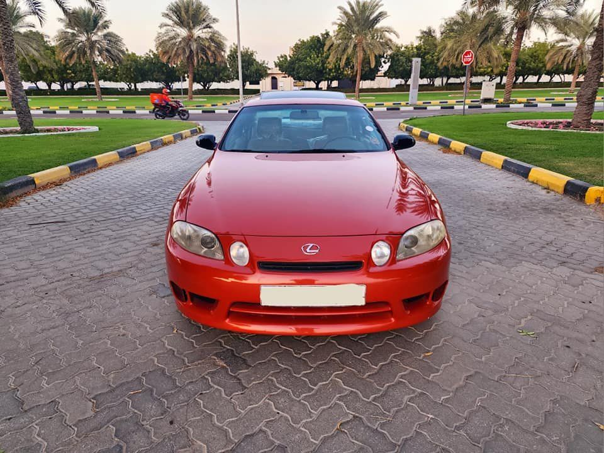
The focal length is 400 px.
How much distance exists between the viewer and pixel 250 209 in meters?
2.30

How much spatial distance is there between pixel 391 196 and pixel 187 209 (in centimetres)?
126

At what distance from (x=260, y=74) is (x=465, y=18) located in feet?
117

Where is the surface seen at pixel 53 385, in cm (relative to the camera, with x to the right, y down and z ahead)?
(-130, 83, 208)

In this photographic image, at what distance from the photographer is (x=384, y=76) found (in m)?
61.8

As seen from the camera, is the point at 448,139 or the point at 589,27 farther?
the point at 589,27

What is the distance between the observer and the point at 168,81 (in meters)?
58.9

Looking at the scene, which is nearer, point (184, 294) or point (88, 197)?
point (184, 294)

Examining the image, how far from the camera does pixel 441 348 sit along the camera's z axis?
240cm

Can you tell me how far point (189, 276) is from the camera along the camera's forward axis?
7.13 feet

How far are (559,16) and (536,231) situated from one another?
24.6 metres

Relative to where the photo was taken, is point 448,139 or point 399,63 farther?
point 399,63

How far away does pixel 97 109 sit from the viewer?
80.3ft

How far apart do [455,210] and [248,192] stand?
11.4 ft

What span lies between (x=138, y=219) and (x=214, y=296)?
3.03 metres

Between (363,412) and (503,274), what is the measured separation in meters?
2.08

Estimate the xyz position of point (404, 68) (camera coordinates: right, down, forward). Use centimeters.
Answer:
(1429, -2199, 5519)

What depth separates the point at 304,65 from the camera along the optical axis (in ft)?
188

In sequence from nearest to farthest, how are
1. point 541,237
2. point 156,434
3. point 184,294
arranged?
point 156,434, point 184,294, point 541,237

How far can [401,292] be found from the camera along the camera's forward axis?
2.10 metres

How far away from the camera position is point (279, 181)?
2.66 meters

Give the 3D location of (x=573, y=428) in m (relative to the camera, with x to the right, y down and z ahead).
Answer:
(1.24, 0.92, 1.82)

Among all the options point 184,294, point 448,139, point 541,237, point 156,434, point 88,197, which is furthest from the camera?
point 448,139
